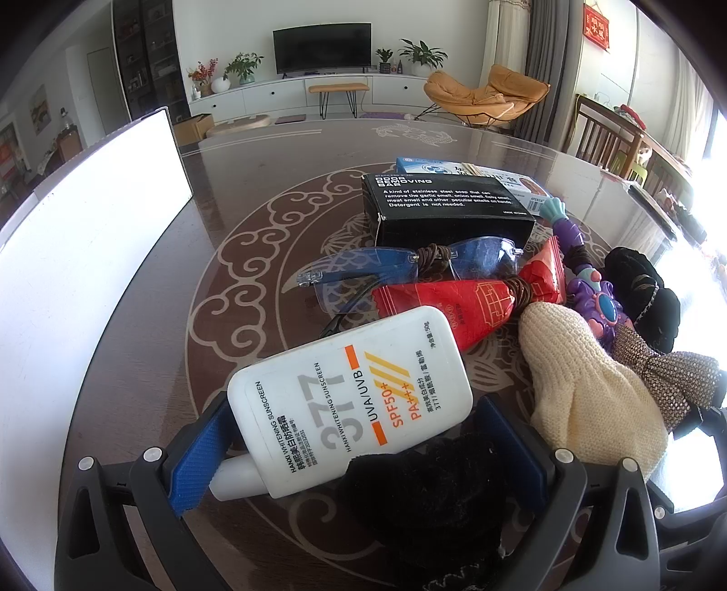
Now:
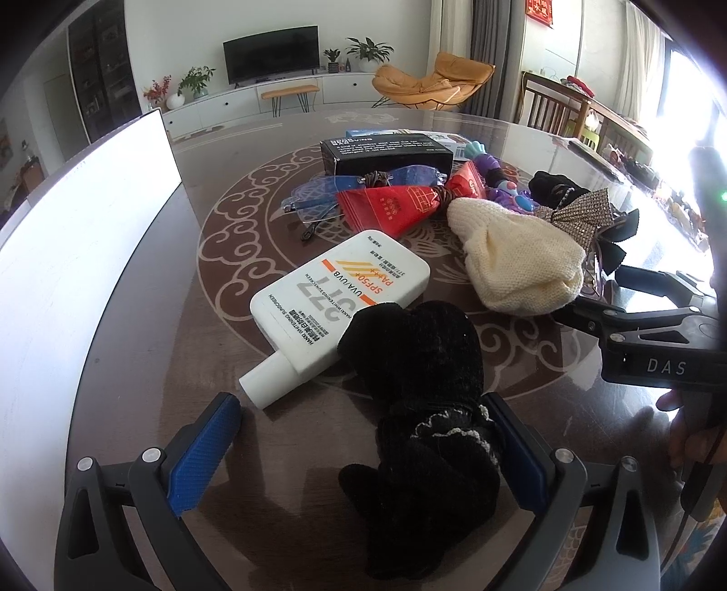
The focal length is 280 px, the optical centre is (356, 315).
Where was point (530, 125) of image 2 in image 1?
[581, 153]
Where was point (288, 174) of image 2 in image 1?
[317, 210]
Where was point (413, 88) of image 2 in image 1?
[466, 99]
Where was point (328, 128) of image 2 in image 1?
[375, 144]
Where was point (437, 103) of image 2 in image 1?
[489, 118]
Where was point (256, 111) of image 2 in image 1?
[303, 104]
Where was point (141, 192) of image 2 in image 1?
[133, 220]
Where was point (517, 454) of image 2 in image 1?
on the gripper
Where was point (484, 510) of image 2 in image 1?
on the gripper
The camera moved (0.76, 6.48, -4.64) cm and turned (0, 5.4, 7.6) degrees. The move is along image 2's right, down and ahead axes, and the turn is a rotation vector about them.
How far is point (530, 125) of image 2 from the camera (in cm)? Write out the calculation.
Same point in image 1: (581, 153)
Lens distortion: too large to triangulate
Estimated depth ≈ 155.3 cm
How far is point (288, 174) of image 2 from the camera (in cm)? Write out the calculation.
Same point in image 1: (317, 210)
Lens distortion: too large to triangulate
Estimated depth ≈ 24.5 cm
